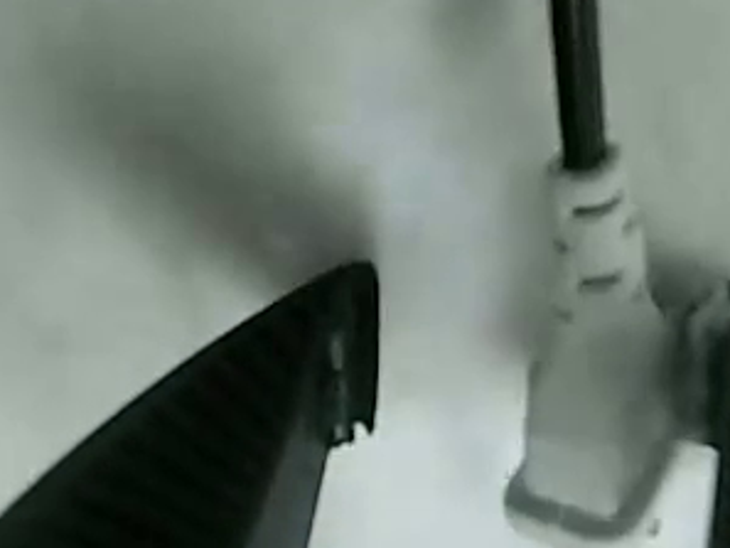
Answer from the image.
How far off is the point at (387, 242) from whoever took this picture in mm? Digits only.
129
what depth is the white plug at (598, 426) at
Use mm. Digits only.
128
Estimate depth: the point at (227, 362). Use mm. Digits only.
115
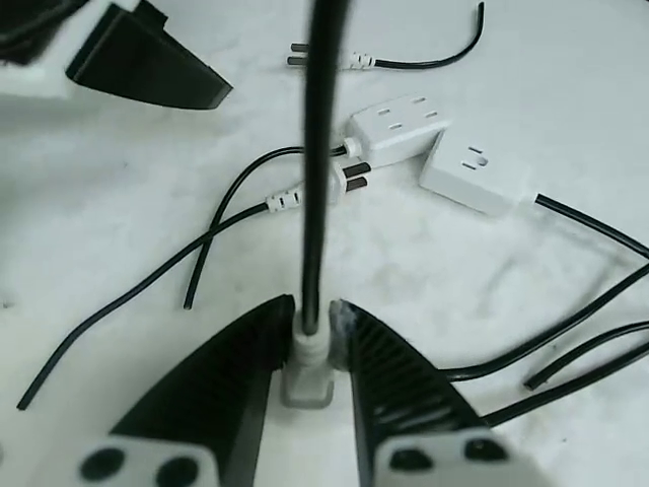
How far off is the outlet block at (399, 126) from whoever took this picture in mm? Digits only.
239
what depth is the point at (257, 298) at
Use mm. Digits only.
202
Estimate depth: the point at (476, 443). Use mm. Digits only.
78
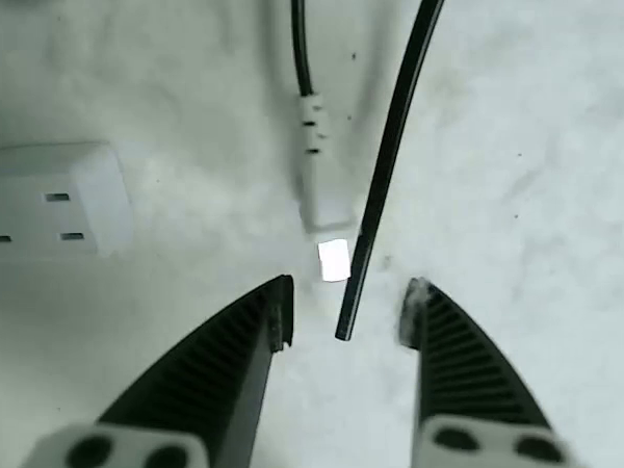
How far off is the socket at (49, 200) from whoever took this picture in mm? Digits only.
131
what depth is the point at (520, 295) at
Use mm. Digits only.
164
Estimate depth: the point at (15, 121). Use mm. Digits only.
142
